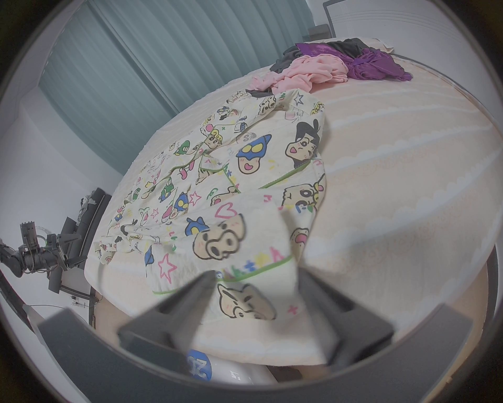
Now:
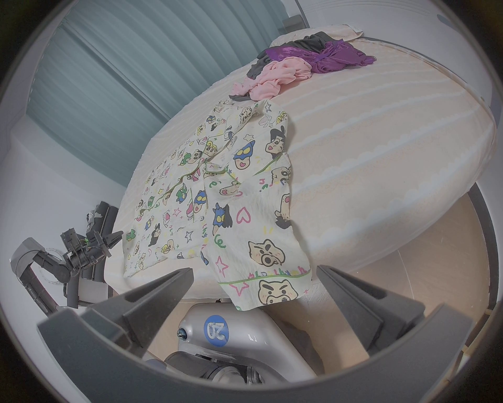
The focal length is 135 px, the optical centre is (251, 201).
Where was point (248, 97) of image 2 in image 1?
[270, 93]
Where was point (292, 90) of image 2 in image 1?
[327, 91]
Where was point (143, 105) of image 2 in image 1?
[154, 95]
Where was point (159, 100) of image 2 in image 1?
[171, 92]
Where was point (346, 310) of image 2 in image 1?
on the gripper
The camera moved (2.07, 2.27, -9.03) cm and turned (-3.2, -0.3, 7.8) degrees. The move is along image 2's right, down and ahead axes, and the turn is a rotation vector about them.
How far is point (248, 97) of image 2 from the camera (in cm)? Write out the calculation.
Same point in image 1: (270, 93)
Lens distortion: too large to triangulate
Depth by eye: about 38.5 cm
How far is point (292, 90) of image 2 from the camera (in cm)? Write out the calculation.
Same point in image 1: (327, 91)
Lens distortion: too large to triangulate
Depth by eye: about 30.3 cm
